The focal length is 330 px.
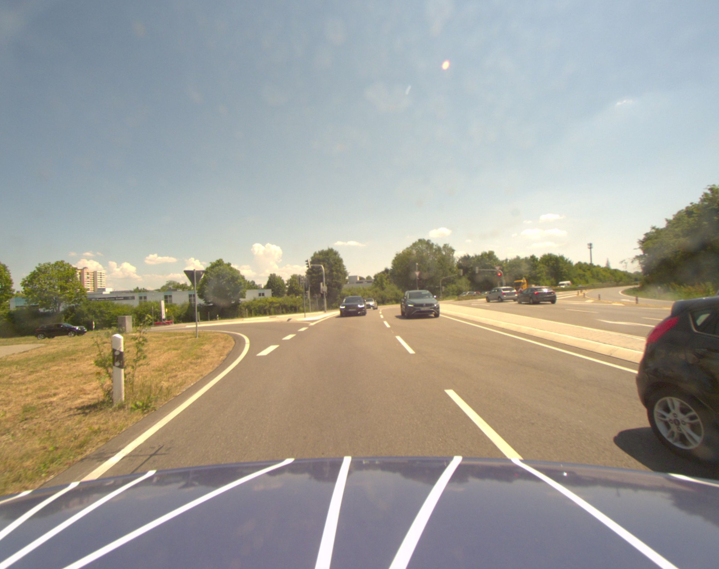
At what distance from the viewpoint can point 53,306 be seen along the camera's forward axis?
52788 millimetres

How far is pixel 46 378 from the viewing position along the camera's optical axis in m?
7.10

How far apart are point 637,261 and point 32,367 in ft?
198

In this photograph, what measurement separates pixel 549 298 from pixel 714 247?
1869 cm

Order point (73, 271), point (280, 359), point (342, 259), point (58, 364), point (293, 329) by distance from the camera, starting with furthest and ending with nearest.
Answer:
1. point (342, 259)
2. point (73, 271)
3. point (293, 329)
4. point (58, 364)
5. point (280, 359)

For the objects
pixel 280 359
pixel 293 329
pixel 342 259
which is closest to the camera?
pixel 280 359

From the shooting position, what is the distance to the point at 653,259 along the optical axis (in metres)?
44.5

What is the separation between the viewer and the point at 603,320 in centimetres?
384

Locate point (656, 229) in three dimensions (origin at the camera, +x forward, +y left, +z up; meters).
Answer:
(45.02, -39.30, 7.22)

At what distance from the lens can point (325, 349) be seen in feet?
31.4

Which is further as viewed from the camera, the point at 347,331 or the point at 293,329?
the point at 293,329

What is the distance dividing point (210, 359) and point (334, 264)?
61778 millimetres

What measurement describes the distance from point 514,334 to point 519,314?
10.2m

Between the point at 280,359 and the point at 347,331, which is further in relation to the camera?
the point at 347,331

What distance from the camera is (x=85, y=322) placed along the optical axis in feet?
175

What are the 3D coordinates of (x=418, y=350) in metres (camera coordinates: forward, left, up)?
(8.91, -1.59, -1.80)

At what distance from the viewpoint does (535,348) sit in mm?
8855

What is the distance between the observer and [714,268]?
3233cm

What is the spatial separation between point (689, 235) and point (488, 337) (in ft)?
143

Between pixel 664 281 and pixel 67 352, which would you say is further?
pixel 664 281

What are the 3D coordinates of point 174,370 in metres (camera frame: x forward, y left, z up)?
(7.51, 4.41, -2.03)

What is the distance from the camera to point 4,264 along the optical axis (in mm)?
41826

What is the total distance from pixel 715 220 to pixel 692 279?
6.54m
